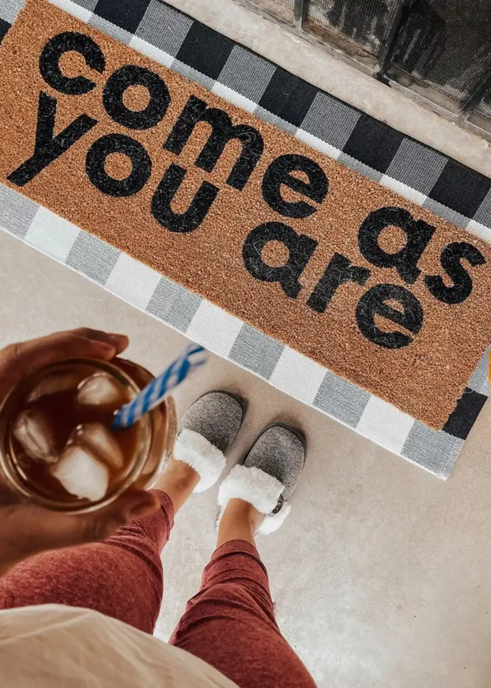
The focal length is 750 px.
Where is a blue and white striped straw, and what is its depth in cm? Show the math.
Pixel: (160, 387)
Opposite edges: (115, 427), (203, 348)
Size in the image = √((203 − 115)² + (427 − 348)²) = 118 px
Real size ≈ 5.3 cm
Depth = focal length × real size / size in the image = 750 × 5.3 / 118 = 33.7 cm
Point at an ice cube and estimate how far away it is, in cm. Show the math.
Pixel: (82, 473)
Opposite edges: (62, 455), (104, 494)
Size in the image = √((104 − 62)² + (494 − 455)²) = 57 px
Real size ≈ 2.7 cm
Depth = focal length × real size / size in the image = 750 × 2.7 / 57 = 35.5 cm
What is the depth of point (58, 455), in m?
0.359
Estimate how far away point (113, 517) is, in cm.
38.3
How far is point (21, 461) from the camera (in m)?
0.362
